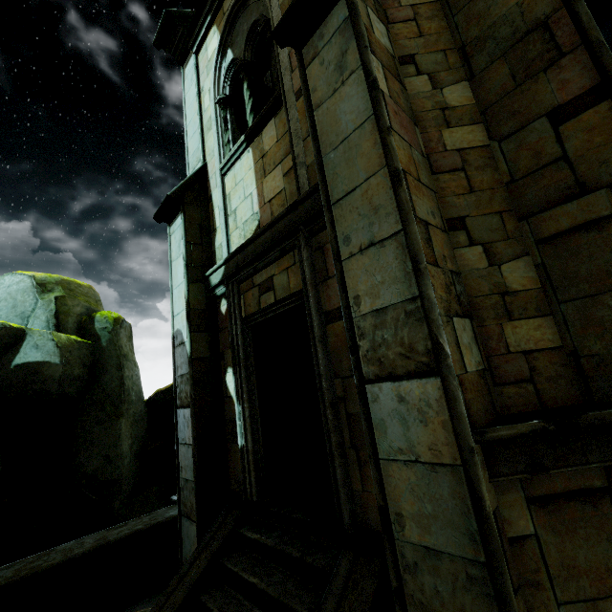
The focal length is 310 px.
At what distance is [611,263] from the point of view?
2.36m

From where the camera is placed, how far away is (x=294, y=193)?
13.7 ft

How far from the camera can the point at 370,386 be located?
8.05 ft

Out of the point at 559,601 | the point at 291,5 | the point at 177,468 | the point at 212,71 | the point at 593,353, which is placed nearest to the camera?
the point at 559,601

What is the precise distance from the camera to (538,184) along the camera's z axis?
108 inches

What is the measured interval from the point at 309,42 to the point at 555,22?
2.29 metres

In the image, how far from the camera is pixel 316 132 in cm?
312

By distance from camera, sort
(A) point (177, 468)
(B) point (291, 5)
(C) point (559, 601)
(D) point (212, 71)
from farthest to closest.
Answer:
(D) point (212, 71) > (A) point (177, 468) > (B) point (291, 5) > (C) point (559, 601)

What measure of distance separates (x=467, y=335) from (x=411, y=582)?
1791mm

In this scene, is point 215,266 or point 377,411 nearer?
point 377,411

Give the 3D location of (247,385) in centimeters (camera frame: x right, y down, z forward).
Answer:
(-89, 121, 462)

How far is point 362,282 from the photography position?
8.45 ft

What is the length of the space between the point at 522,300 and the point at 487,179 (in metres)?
1.23

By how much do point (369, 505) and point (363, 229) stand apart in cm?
262

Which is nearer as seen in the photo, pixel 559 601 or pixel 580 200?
pixel 559 601

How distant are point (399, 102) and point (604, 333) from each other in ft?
8.73

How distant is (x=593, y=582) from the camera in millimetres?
1840

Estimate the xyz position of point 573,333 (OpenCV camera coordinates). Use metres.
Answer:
(2.19, 0.22, 2.50)

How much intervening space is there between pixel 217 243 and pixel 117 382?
16.4 ft

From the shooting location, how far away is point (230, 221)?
5449 mm

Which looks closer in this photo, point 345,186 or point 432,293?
point 432,293

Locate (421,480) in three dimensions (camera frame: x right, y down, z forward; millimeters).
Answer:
(791, 1199, 2102)

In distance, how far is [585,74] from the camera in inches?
100
